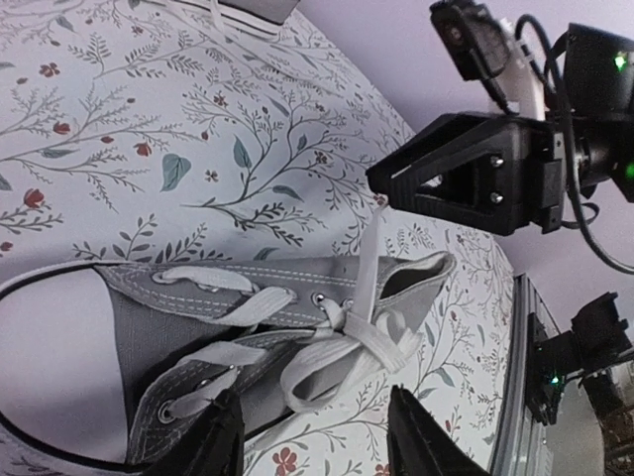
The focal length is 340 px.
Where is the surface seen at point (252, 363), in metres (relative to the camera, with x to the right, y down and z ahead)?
(-0.024, 0.050, 0.122)

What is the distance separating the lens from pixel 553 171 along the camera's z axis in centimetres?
15.0

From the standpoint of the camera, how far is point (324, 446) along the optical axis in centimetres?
16.3

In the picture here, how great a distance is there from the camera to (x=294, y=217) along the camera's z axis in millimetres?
245

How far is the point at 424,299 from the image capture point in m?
0.200

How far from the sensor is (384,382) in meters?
0.216

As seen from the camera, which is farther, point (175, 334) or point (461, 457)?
point (175, 334)

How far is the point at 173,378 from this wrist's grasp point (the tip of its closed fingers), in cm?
4.7

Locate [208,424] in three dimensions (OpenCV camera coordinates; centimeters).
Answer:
(-2.6, 4.6, 7.0)

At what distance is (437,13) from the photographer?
0.537 ft

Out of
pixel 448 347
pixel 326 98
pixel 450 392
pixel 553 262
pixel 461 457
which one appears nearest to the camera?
pixel 461 457

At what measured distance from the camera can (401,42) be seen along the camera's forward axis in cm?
52.6

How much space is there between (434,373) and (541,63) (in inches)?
9.47

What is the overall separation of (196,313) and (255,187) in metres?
0.142

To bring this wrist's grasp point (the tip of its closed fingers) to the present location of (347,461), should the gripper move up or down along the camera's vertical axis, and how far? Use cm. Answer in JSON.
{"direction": "down", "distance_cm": 8.1}

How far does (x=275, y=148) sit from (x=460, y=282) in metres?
0.255

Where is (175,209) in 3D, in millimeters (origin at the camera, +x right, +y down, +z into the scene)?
(-81, -14, 186)

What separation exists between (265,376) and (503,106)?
0.194 m

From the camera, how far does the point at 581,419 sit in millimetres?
453

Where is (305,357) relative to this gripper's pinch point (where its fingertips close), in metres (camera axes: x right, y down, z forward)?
(-0.004, -0.006, 0.027)

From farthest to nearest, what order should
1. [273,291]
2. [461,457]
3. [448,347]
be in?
[448,347] > [273,291] > [461,457]

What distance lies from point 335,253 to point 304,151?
0.339 feet

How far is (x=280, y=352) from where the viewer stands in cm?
12.9

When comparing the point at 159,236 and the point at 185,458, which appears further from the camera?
the point at 159,236

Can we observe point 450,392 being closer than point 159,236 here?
No

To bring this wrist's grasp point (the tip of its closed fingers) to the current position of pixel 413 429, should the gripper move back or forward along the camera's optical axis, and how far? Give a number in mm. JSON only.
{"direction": "back", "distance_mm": 25}

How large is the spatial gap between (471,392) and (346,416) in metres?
0.163
